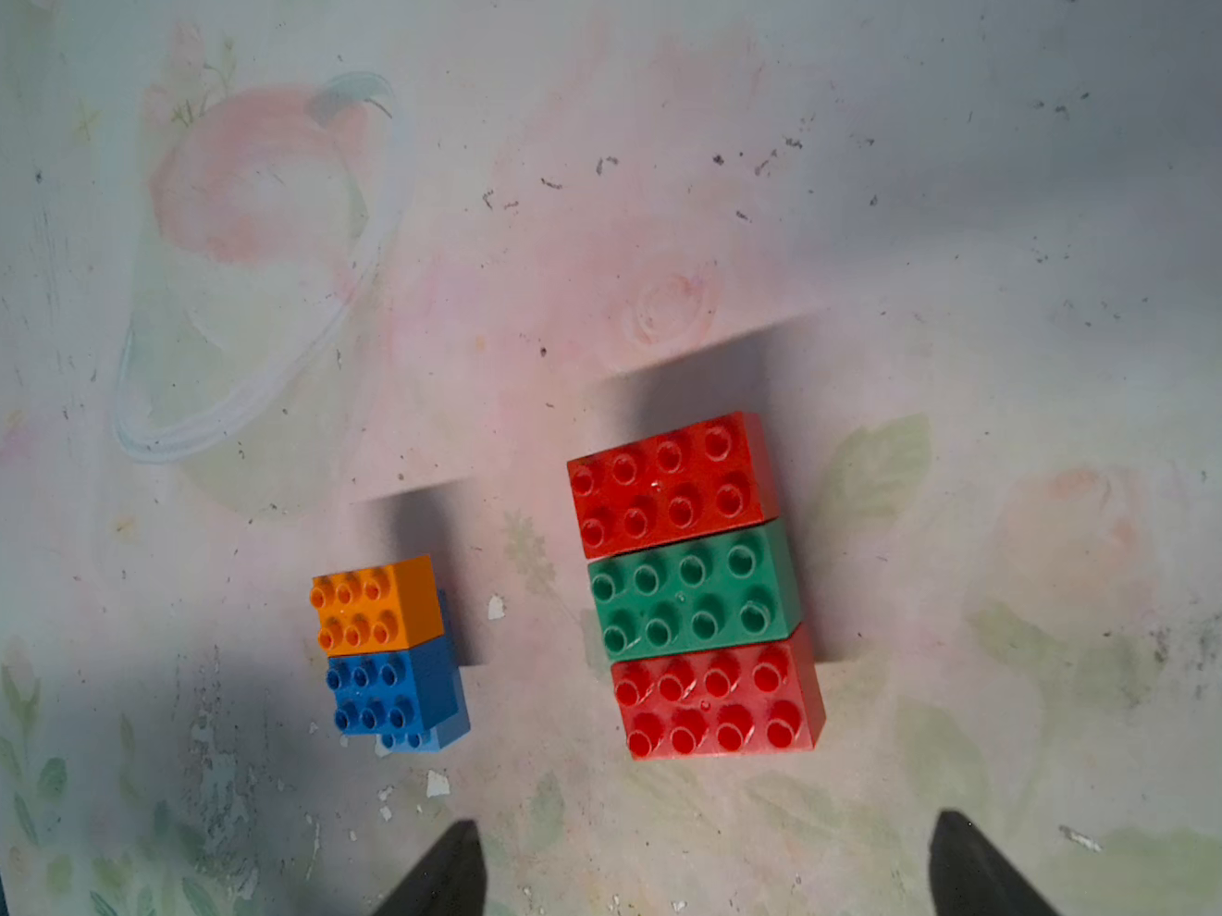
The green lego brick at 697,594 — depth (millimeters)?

194 mm

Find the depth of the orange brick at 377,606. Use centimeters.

25.1 cm

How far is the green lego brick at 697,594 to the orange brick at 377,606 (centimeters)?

14.1 cm

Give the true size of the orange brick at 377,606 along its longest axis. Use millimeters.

51 mm

